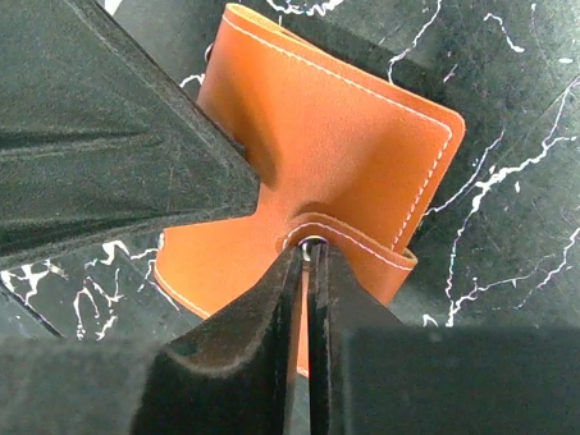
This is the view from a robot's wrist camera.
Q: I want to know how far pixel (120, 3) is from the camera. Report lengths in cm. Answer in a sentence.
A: The estimated depth of pixel (120, 3) from the camera is 17.1 cm.
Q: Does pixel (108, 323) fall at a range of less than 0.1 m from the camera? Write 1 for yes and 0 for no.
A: 0
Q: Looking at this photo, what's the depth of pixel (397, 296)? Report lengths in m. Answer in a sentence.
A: The distance from the camera to pixel (397, 296) is 0.168 m.
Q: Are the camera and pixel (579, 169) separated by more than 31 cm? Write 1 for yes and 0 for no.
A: 0
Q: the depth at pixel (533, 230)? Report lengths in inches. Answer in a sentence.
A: Seen from the camera, pixel (533, 230) lies at a depth of 5.5 in.
